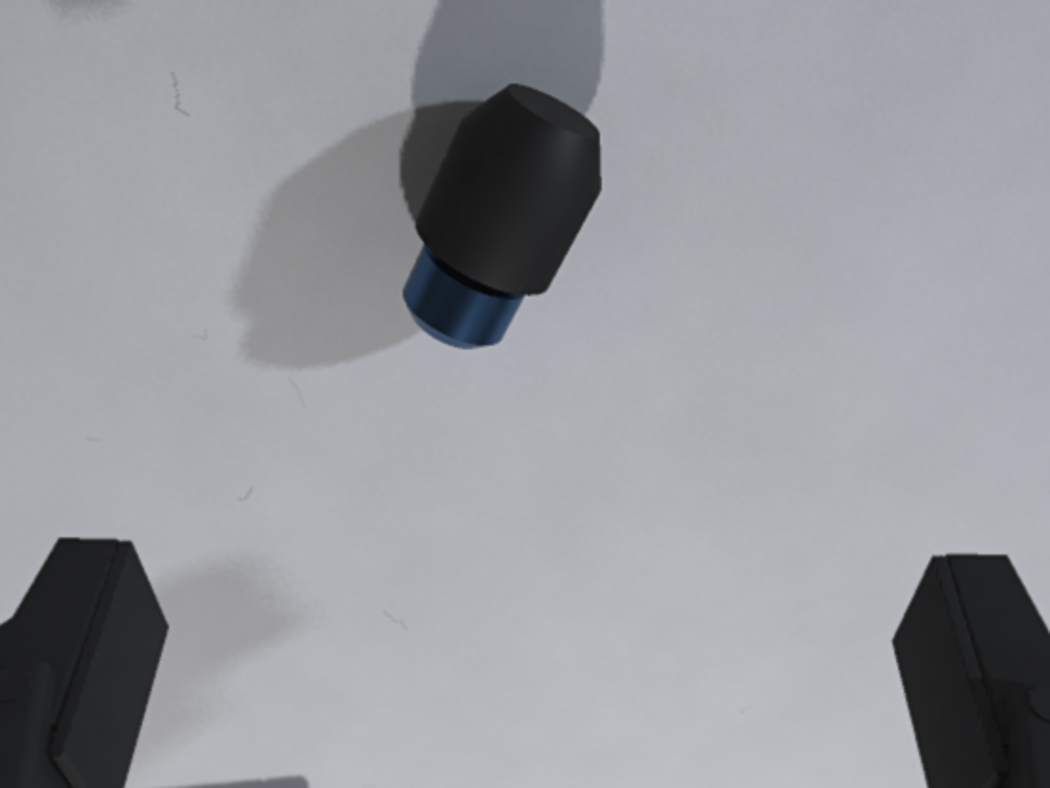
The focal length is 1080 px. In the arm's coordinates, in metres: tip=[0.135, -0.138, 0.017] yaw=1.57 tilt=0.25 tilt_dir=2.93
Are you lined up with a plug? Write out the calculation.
Plug: pixel (502, 215)
Spot straight below the gripper: (515, 375)
Gap right in the picture ≈ -0.003 m
Gap up in the picture ≈ 0.038 m
Picture right, in the arm's axes = (cos(yaw), sin(yaw)) = (cos(1.57), sin(1.57)) = (0.001, 1.000)
Picture up, in the arm's axes = (-sin(yaw), cos(yaw)) = (-1.000, 0.001)
Move = gap right × picture right + gap up × picture up = -0.003 × (0.001, 1.000) + 0.038 × (-1.000, 0.001) = (-0.038, -0.003) m
Goal = tip + move = (0.135, -0.138) + (-0.038, -0.003) = (0.097, -0.141) m
Distance to move = √((-0.038)² + (-0.003)²) = 0.038 m
Lined up (within 0.02 m)? 0.038 ≥ 0.02, so no
